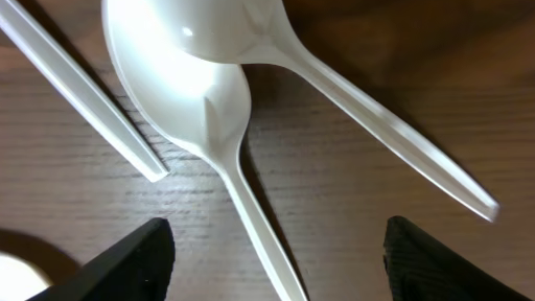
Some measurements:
Q1. Quick sanity check: is the white utensil handle at column 28, row 35 closer than 6 centimeters to the end effector tips? Return JSON.
A1. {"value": false}

